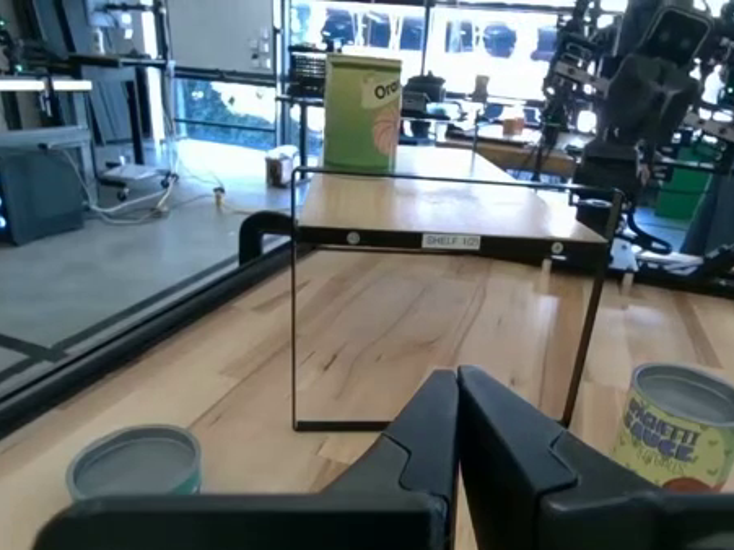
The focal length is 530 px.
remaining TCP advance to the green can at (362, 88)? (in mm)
361 mm.
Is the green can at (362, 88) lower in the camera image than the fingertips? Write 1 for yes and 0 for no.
0.
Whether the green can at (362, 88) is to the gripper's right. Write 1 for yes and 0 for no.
0
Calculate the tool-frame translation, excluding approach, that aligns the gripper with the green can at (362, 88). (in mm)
46 mm left, then 70 mm up.
